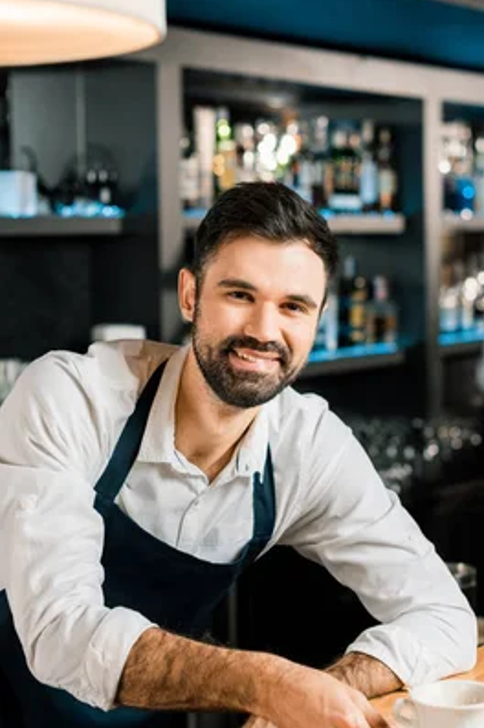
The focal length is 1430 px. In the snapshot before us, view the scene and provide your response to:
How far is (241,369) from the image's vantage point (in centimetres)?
218

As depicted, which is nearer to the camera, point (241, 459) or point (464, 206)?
point (241, 459)

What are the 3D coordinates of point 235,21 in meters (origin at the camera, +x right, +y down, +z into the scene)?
(-0.02, -1.09, 4.54)

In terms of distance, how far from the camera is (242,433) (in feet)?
7.64

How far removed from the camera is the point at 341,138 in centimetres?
535

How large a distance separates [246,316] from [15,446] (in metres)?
0.40

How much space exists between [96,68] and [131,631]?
2.52 meters

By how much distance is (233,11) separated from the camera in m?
4.31

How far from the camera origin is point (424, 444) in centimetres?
520

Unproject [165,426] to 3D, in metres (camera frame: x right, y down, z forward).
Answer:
(-0.12, 0.10, 2.27)

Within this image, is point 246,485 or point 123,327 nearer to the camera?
point 246,485

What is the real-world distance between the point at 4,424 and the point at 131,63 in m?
2.07

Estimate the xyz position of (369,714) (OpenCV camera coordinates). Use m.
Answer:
(0.16, 0.45, 1.83)

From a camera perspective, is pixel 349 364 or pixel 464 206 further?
pixel 464 206

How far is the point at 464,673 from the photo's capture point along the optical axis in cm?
221

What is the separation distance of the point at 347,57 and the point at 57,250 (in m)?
1.29

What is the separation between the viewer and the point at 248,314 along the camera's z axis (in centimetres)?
219

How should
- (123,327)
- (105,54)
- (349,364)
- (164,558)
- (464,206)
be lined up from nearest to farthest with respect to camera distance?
(105,54), (164,558), (123,327), (349,364), (464,206)

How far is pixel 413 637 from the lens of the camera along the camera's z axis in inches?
85.1

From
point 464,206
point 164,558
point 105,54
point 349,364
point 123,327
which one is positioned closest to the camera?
point 105,54

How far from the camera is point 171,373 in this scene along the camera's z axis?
2.32 m

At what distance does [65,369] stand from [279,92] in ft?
9.94

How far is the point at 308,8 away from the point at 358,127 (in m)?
1.31
